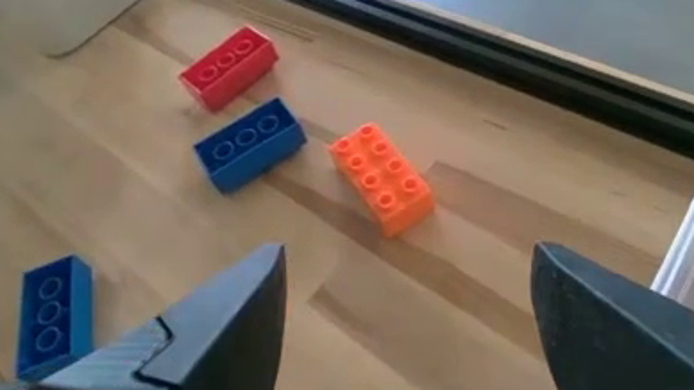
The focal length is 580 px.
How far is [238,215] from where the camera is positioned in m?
0.359

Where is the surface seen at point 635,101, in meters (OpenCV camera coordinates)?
(0.165, -0.054, 0.323)

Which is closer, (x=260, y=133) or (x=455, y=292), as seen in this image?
(x=455, y=292)

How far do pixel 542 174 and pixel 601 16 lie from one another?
4.851 feet

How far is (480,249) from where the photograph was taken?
1.014ft

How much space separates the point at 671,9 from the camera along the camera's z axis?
60.72 inches

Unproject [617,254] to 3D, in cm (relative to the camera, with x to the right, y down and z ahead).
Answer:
(13.7, 3.0, 29.0)

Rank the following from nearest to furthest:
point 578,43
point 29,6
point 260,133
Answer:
point 260,133 < point 29,6 < point 578,43

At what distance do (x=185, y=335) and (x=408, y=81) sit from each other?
13.41 inches

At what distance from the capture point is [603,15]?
1.587 m

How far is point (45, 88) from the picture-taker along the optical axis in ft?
1.577

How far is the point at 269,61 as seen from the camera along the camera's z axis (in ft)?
1.379

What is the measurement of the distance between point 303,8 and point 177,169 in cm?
17.1

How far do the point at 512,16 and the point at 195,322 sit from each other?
176.0 cm

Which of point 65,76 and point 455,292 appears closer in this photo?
point 455,292

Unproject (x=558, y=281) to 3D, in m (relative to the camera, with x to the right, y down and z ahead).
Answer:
(0.033, 0.014, 0.091)

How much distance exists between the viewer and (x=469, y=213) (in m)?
0.323

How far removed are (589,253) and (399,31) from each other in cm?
20.5

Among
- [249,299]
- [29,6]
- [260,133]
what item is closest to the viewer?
[249,299]

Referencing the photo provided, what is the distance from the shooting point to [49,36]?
482 millimetres

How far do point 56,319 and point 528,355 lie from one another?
0.248 meters

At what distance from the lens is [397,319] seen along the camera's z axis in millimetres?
298

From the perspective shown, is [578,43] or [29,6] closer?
[29,6]
